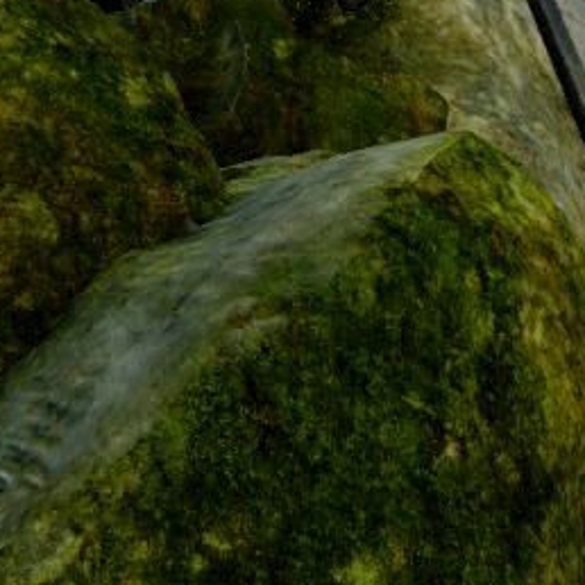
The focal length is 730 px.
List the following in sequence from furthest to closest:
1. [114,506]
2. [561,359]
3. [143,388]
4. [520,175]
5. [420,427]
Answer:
1. [520,175]
2. [561,359]
3. [420,427]
4. [143,388]
5. [114,506]

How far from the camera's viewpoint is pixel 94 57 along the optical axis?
4.04m

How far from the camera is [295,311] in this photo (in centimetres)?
253

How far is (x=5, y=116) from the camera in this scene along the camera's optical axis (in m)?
3.54

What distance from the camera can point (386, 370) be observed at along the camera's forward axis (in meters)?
2.58

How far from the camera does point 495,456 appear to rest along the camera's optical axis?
266 cm

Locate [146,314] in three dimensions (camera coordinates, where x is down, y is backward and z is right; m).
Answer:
(0.08, -2.82, -0.58)

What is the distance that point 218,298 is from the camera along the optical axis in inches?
103

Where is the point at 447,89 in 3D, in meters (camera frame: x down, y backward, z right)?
(-3.24, -11.71, 2.45)

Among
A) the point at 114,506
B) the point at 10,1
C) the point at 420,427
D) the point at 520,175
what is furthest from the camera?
the point at 10,1

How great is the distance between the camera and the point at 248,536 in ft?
7.32

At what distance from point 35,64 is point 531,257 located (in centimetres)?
266

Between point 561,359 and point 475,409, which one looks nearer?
point 475,409

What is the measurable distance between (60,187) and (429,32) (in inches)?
402

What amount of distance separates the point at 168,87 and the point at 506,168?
12.1 feet

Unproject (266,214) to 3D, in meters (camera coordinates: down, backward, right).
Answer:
(-0.35, -3.27, -0.13)

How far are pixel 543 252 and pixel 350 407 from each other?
127 centimetres

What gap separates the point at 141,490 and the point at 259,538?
0.39 meters

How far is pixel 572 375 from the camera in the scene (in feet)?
9.90

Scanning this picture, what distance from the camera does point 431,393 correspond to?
2.61m

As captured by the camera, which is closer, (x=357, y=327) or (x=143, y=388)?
(x=143, y=388)

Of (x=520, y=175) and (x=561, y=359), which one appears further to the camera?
(x=520, y=175)

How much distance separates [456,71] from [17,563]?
11416 millimetres
